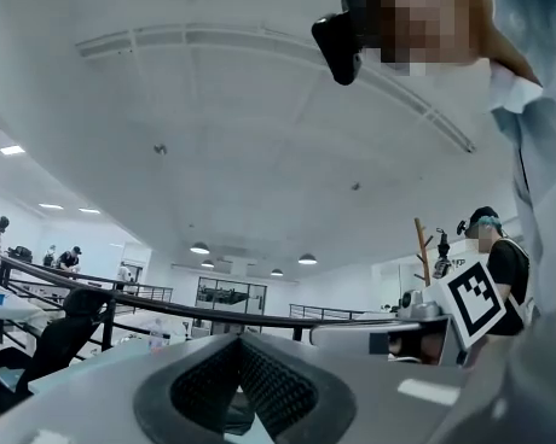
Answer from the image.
> Not the pixel distance, the real one: how far is the spot at (339, 171) from the spot at (193, 206)?
1. 6 feet
2. 11 feet
3. 3 feet
4. 22 feet
2. 11 feet
> Not the pixel distance, the real one: how far is the spot at (326, 225) from the spot at (306, 239)?
1. 2 feet
2. 3 feet
2. 3 feet
> Not the pixel distance, the real one: how far is the spot at (305, 99) from the spot at (196, 95)?
1. 17 feet
2. 9 feet
3. 5 feet
3. 5 feet
> How far is the spot at (193, 206) from me, looking through this camera?
1. 8 feet
2. 4 feet
3. 14 feet
3. 14 feet
> Can you see whether the spot at (306, 239) or the spot at (196, 95) is farther from the camera?
1. the spot at (306, 239)
2. the spot at (196, 95)
1. the spot at (306, 239)
> Let me know the depth of the spot at (339, 171).
1. 11 feet
2. 22 feet
1. 11 feet
